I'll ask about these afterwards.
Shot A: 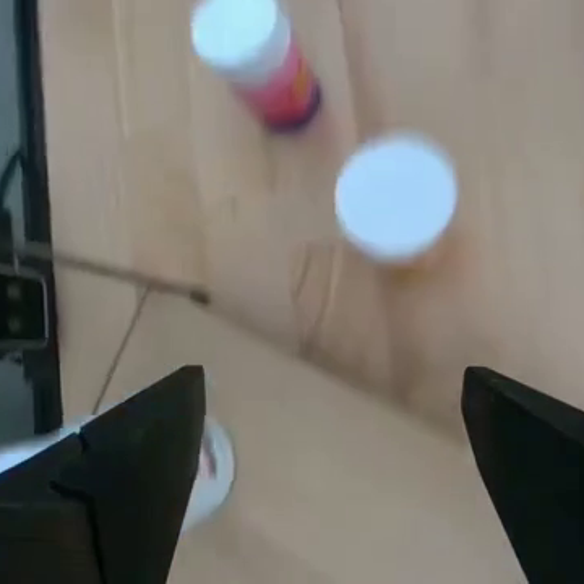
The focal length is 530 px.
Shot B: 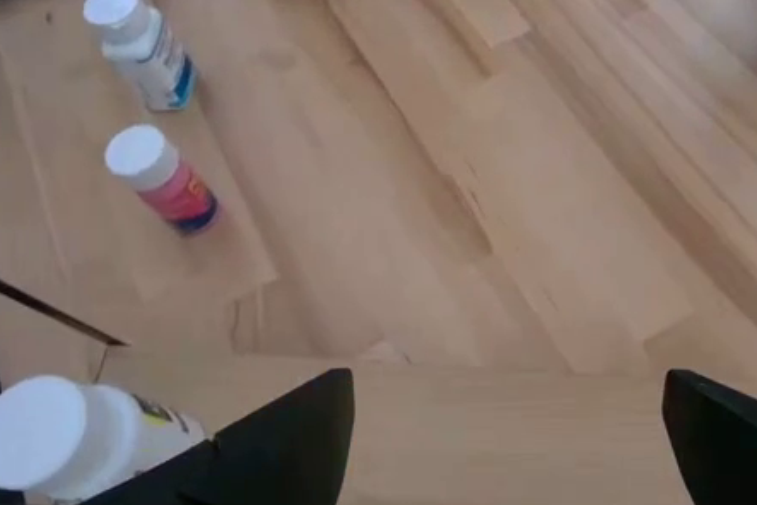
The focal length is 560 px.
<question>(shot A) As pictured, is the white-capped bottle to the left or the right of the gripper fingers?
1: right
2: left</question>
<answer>1</answer>
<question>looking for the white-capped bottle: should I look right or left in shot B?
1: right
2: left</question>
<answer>2</answer>
